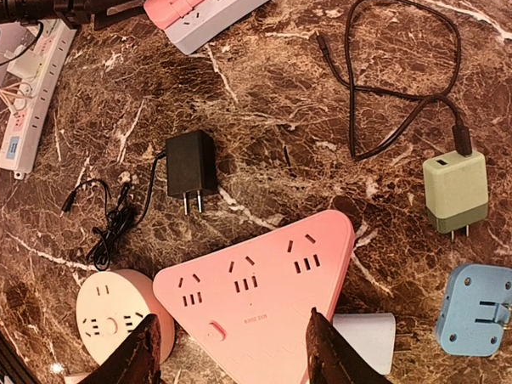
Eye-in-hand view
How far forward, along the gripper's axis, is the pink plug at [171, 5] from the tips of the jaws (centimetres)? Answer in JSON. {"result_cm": 23.2}
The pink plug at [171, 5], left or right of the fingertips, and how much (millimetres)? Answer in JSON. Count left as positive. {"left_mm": 61}
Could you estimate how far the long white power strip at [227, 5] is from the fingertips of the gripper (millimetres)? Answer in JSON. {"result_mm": 260}
